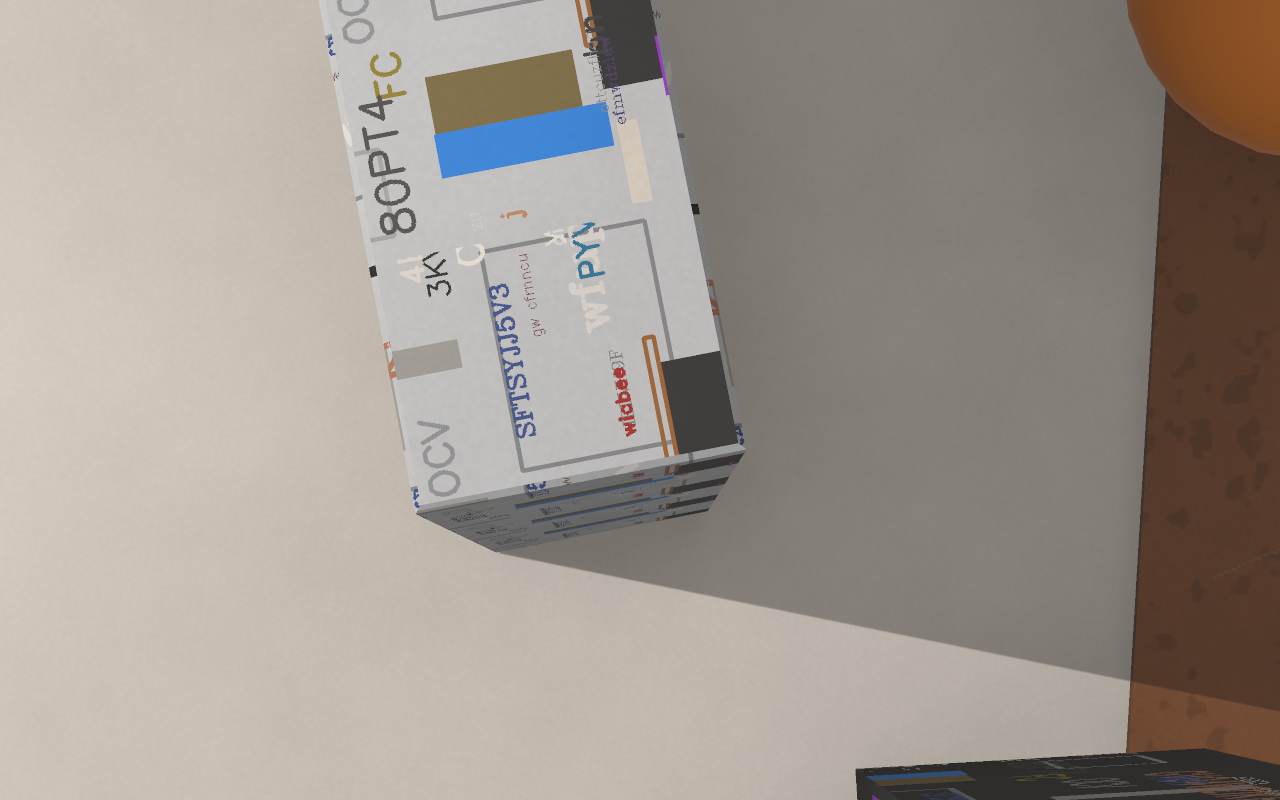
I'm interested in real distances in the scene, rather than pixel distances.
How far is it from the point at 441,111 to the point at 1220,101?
0.178 meters

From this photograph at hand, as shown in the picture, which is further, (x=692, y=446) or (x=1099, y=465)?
(x=1099, y=465)

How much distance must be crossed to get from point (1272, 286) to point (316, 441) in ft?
0.542

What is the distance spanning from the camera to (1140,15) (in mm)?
448

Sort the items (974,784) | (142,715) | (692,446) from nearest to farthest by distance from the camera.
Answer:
(692,446) → (974,784) → (142,715)

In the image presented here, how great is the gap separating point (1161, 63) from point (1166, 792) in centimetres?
13.1

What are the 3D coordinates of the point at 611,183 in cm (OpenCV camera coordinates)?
(-0.3, -2.4, 30.5)

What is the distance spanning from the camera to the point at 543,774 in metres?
0.472

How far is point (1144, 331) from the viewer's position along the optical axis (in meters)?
0.478

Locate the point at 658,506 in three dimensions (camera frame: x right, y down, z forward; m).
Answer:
(0.003, 0.016, 0.413)

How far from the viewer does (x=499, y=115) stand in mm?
306

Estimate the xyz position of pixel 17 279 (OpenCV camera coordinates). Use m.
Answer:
(-0.107, -0.021, 0.479)

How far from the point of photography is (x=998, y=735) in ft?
1.551

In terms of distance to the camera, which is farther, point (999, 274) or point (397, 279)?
point (999, 274)

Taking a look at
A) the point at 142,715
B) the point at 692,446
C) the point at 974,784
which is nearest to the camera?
the point at 692,446

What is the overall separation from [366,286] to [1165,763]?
156 millimetres

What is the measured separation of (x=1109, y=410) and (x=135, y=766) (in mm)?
176

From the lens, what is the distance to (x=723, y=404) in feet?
0.994

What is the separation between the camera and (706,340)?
0.304m

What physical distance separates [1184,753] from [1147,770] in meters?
0.040

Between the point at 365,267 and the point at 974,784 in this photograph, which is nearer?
the point at 974,784

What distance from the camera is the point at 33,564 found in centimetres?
47.5

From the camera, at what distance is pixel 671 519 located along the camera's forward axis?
476 mm
